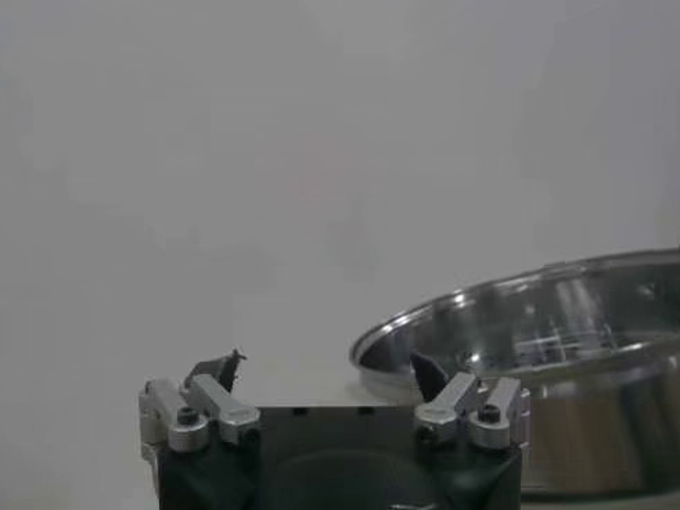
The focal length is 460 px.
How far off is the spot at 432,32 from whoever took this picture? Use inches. 25.5
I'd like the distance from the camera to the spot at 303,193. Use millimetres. 622
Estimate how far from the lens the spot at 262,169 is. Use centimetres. 60.8
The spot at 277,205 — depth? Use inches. 24.3
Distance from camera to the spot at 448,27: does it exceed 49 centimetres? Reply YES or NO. YES
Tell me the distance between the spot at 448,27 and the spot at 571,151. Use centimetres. 25.9
